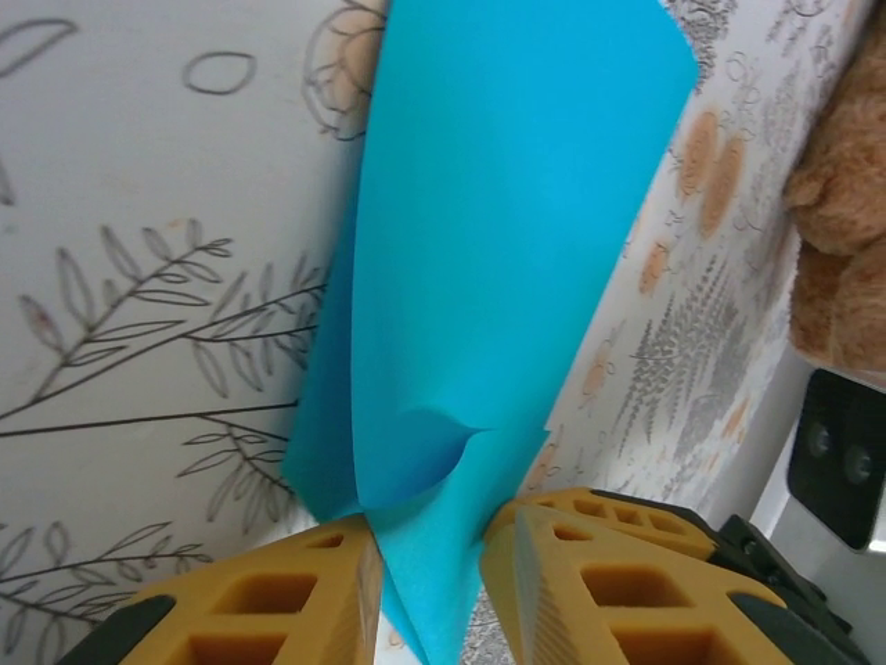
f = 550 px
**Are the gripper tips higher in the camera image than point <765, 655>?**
yes

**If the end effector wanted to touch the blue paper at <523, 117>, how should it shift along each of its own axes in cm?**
1.4 cm to the right, 6.4 cm up, 4.0 cm forward

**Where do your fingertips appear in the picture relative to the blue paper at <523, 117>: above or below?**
below

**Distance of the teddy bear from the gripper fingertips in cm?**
29.4 cm

